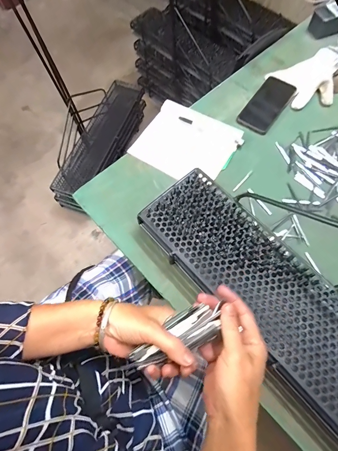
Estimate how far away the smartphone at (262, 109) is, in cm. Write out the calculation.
Edge pixels: (284, 82), (248, 128)
Real size across the line of sight ≈ 13.8 cm
Size in pixels = √((284 − 248)² + (128 − 82)²) = 58 px
Focal length ≈ 260 px
Depth = focal length × real size / size in pixels = 260 × 13.8 / 58 = 61.9 cm
